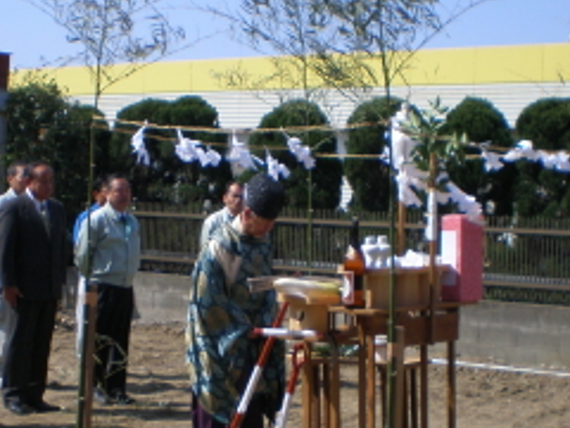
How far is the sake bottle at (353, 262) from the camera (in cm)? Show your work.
Endpoints: (355, 219), (353, 307)
Actual size ≈ 38.3 cm
Size in pixels = √((355 − 353)² + (307 − 219)²) = 88 px
Focal length ≈ 1130 px
Depth = focal length × actual size ÷ size in pixels = 1130 × 38.3 ÷ 88 = 491.8 cm
